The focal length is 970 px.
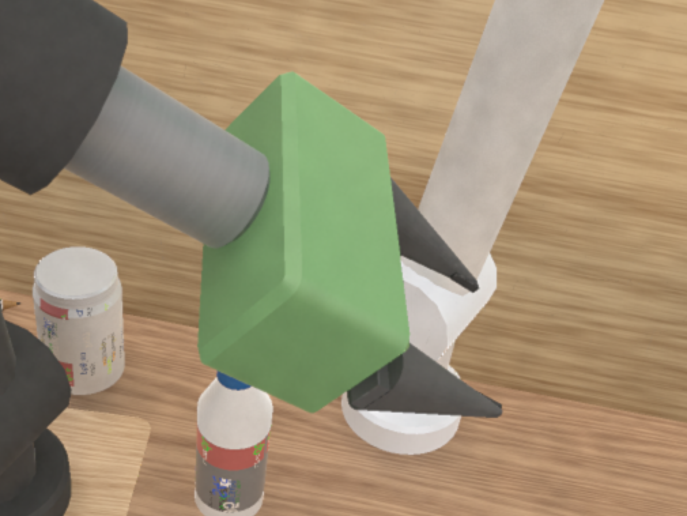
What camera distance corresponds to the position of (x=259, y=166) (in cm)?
36.1

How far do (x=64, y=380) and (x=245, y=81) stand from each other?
41.7cm

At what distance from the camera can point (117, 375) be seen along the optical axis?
85.3 cm

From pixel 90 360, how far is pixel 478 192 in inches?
14.22

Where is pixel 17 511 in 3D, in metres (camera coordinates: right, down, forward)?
(-0.241, 0.187, 0.703)

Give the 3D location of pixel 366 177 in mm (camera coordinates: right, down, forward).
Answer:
(9, -32, 395)

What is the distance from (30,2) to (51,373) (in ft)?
1.43

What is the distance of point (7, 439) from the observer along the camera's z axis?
0.65 meters

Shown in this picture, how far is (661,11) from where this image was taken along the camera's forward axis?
89.7cm

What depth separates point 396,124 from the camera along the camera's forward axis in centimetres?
100.6

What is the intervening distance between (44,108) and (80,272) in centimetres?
51.2

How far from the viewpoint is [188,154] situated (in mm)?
341

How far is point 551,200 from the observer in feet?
3.39

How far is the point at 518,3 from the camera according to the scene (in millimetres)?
596
